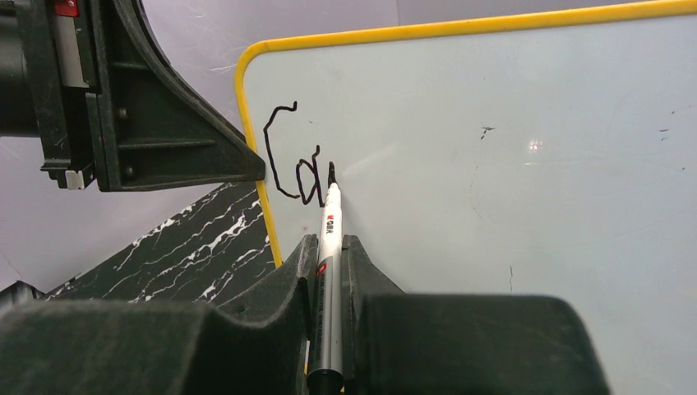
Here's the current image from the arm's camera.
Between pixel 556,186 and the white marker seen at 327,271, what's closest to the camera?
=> white marker seen at 327,271
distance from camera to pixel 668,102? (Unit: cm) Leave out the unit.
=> 14.4
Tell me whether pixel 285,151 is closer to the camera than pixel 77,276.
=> Yes
